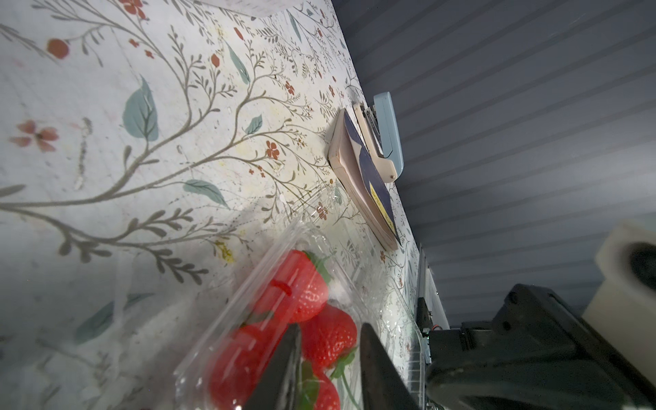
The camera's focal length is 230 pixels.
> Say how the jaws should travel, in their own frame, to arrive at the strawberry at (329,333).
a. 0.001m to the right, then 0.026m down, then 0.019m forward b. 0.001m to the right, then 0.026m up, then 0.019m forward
a. 0.001m to the right, then 0.026m down, then 0.019m forward
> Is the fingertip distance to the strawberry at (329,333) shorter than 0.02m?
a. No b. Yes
a. No
